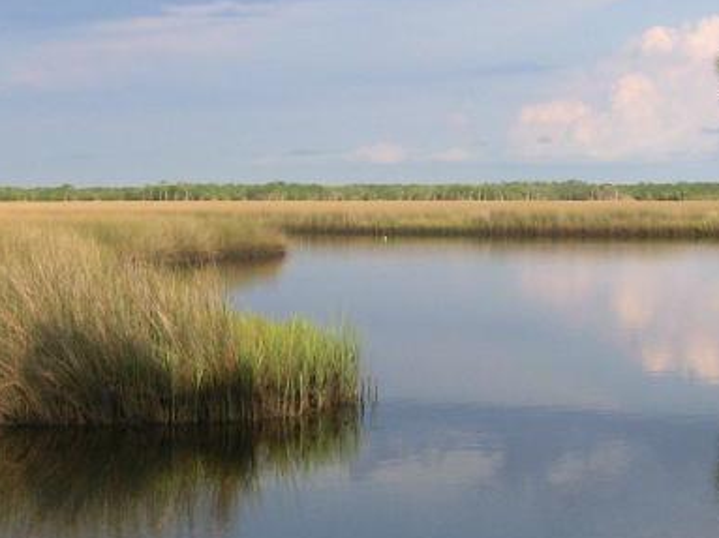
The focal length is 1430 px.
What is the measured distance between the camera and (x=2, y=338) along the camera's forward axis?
43.1 feet

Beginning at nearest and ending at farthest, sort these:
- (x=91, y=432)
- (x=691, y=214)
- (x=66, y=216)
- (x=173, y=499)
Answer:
(x=173, y=499), (x=91, y=432), (x=66, y=216), (x=691, y=214)

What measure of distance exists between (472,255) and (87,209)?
28349mm

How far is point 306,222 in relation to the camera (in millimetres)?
70828

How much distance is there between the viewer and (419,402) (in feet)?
51.0

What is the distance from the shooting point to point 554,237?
61.8 meters

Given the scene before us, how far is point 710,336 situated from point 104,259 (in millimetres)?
9883

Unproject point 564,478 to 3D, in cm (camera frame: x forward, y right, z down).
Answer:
(1159, 166, 170)

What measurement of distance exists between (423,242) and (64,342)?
44.5 meters

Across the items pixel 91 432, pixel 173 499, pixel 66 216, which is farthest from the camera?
pixel 66 216

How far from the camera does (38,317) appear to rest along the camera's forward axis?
13.2 meters

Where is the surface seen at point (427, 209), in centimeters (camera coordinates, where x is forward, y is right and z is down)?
(7951, 373, -331)

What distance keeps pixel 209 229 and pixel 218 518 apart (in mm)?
35959

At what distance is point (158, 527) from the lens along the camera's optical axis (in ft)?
32.6

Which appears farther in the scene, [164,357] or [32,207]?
[32,207]

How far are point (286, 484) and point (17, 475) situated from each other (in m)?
2.16

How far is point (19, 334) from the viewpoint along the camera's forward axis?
519 inches

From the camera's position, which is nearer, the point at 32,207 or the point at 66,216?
the point at 66,216

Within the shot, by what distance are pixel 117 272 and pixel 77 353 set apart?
1.40m

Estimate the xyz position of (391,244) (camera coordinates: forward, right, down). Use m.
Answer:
(55.79, 1.24, -0.94)

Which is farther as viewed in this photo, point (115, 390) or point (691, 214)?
point (691, 214)

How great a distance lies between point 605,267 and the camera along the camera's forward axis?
40047 mm

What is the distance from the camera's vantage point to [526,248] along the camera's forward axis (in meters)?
52.2
